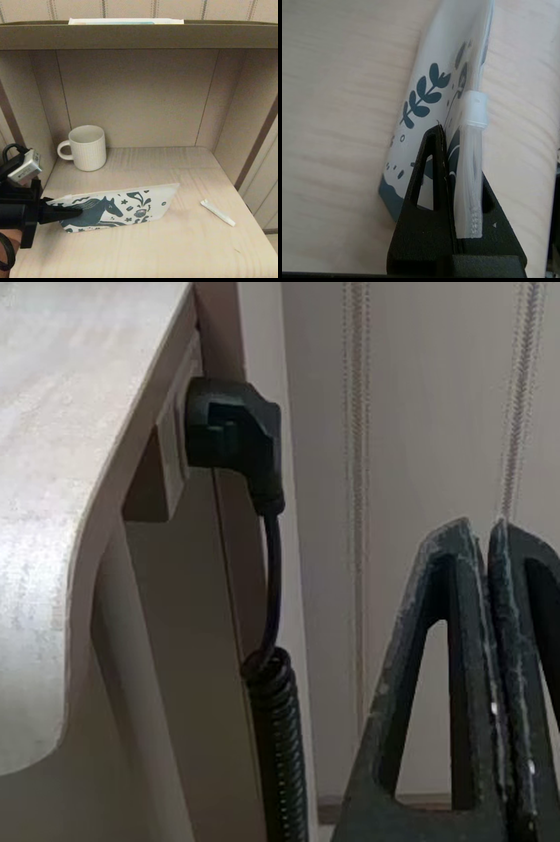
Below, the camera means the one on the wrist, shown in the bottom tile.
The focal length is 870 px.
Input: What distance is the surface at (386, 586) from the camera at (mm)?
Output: about 800 millimetres
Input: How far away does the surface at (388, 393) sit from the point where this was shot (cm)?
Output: about 67.0 centimetres
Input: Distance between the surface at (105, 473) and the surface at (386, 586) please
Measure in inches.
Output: about 22.1 inches
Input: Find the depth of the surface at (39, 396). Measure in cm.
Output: about 29.9 centimetres
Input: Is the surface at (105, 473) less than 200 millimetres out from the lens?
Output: no
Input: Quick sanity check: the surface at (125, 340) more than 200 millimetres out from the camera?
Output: yes
